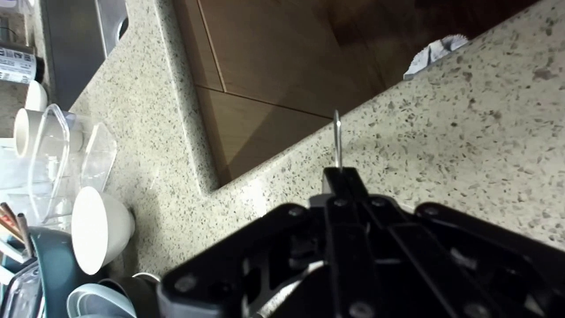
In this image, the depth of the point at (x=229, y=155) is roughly 49.4cm.
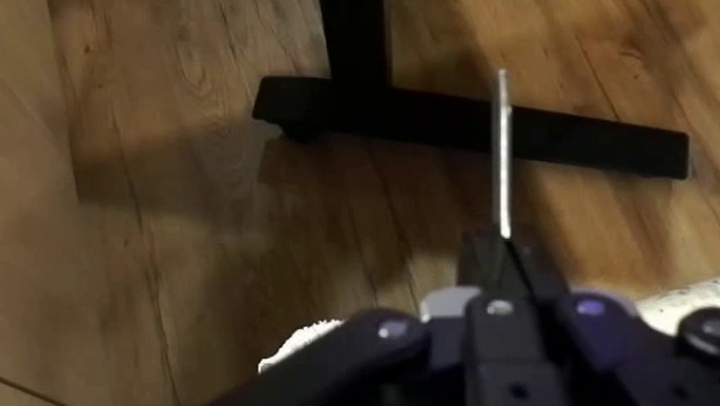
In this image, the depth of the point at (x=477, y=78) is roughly 133.5cm.
